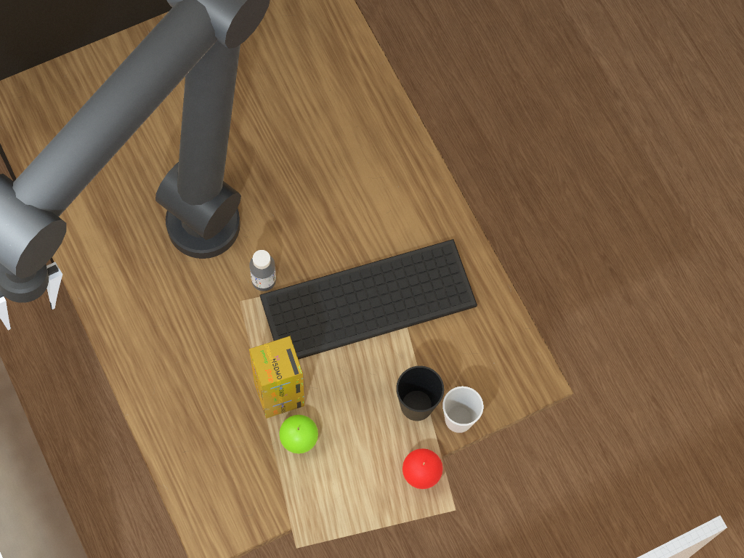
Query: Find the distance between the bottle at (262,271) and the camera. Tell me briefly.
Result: 2.6 m.
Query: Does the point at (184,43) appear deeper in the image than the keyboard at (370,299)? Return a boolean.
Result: False
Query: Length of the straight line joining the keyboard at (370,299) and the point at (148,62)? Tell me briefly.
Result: About 0.7 m apart.
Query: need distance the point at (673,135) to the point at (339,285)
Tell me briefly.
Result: Roughly 1.5 m in a straight line.
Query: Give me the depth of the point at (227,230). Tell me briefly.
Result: About 2.7 m.
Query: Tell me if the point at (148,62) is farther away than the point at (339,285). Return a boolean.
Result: False
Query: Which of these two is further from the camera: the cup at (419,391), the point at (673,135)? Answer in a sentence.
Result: The more distant is the point at (673,135).
